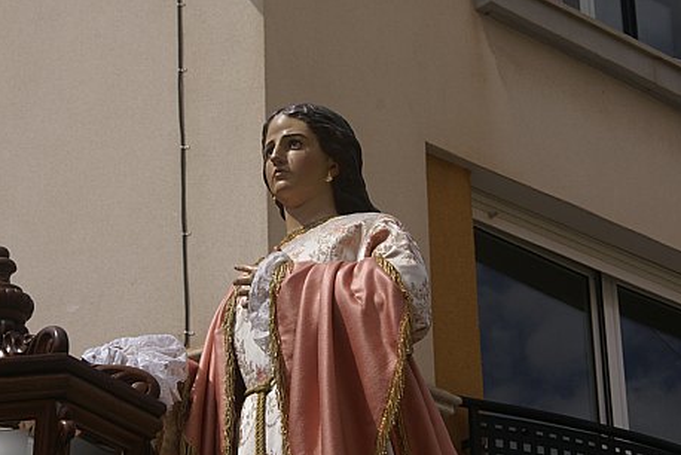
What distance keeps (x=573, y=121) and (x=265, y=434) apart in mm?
3939

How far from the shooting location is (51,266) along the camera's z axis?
1047cm

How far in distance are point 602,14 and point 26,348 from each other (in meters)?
6.57

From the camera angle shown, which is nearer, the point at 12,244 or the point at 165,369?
the point at 165,369

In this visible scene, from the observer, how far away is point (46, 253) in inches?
414

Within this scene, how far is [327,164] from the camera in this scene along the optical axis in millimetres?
9005

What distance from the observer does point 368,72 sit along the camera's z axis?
432 inches

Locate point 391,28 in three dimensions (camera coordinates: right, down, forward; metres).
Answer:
(0.19, -0.72, 11.21)

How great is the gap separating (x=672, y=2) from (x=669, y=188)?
1.35m

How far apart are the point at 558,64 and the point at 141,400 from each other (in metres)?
5.67

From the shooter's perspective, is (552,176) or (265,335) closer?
(265,335)

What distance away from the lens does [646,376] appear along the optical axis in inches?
491

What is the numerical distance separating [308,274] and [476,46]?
132 inches

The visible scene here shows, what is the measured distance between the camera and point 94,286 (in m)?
10.3

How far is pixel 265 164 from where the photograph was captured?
29.8 ft

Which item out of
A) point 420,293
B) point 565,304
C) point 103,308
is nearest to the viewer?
point 420,293

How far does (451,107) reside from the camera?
11.3 meters

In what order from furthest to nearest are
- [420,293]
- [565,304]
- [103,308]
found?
[565,304], [103,308], [420,293]

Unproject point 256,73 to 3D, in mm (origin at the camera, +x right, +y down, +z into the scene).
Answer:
(-284, -520, 10399)

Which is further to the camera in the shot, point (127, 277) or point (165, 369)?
point (127, 277)

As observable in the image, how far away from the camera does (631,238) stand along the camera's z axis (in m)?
12.2

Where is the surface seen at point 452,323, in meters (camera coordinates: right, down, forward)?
(0.40, 0.34, 10.96)

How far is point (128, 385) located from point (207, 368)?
197 cm
